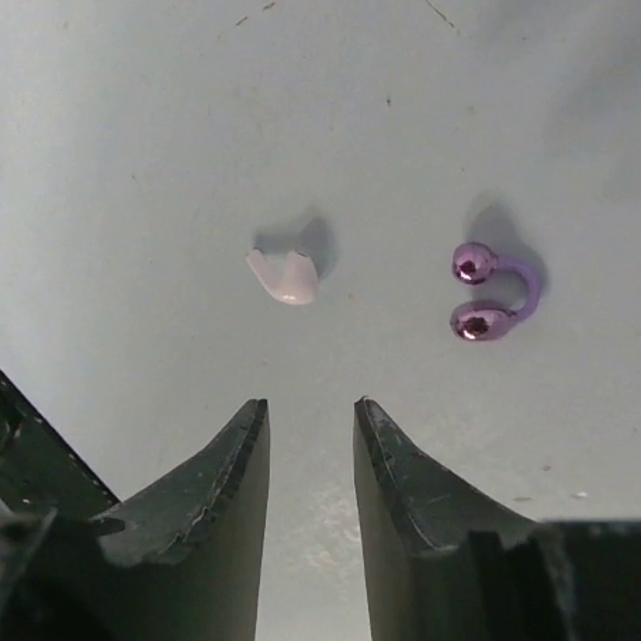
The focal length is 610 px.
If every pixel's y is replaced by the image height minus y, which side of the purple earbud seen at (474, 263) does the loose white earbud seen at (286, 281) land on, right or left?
left
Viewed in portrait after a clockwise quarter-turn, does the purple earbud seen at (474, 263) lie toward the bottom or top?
bottom
